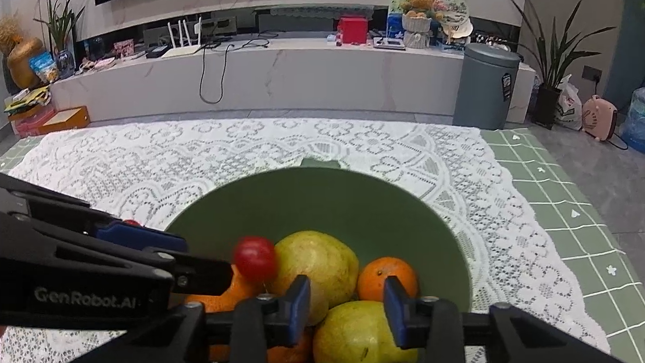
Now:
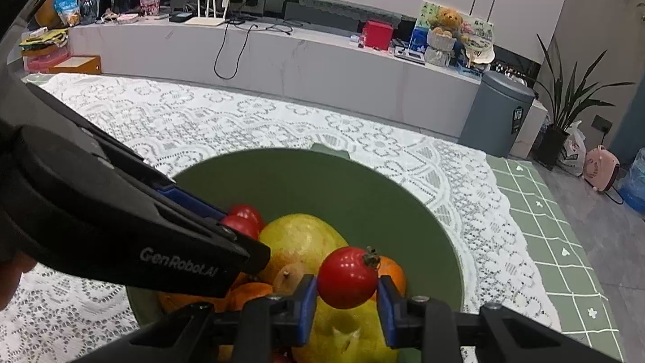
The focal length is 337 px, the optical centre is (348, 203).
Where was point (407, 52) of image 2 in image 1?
[385, 41]
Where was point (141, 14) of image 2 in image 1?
[117, 56]
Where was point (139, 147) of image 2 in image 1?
[139, 193]
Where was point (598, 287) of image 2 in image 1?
[613, 242]
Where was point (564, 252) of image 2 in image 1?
[574, 214]
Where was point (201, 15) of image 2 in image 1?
[176, 45]
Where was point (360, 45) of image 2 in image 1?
[338, 43]
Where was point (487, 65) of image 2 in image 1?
[467, 38]
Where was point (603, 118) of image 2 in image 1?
[591, 68]
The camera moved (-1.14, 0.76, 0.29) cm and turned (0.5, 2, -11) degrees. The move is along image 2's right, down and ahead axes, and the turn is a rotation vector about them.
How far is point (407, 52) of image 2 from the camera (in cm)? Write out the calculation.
Same point in image 1: (385, 41)
Lens distortion: too large to triangulate
Estimated depth ≈ 148.5 cm
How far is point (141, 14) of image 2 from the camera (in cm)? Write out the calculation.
Same point in image 1: (117, 56)
Lens distortion: too large to triangulate
Estimated depth ≈ 148.6 cm
